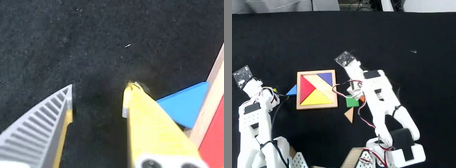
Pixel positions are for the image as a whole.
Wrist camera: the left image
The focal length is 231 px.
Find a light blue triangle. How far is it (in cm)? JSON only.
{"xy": [185, 104], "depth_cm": 15.5}
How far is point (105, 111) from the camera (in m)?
0.154
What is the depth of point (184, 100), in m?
0.155
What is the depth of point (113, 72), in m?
0.156
